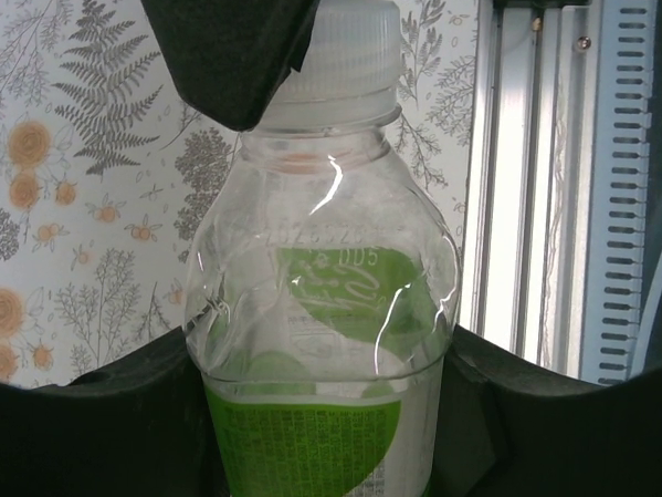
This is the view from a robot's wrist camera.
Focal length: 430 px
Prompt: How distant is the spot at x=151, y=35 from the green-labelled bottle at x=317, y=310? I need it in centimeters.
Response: Around 37.4 cm.

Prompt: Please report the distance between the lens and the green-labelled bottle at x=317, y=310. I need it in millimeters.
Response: 76 mm.

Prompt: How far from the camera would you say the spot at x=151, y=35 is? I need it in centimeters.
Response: It's about 36.0 cm away.

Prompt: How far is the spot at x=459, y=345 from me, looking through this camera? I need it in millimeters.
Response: Its depth is about 93 mm.

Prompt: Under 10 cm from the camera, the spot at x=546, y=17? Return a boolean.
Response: false

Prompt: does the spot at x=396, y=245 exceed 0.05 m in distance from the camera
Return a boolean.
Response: true

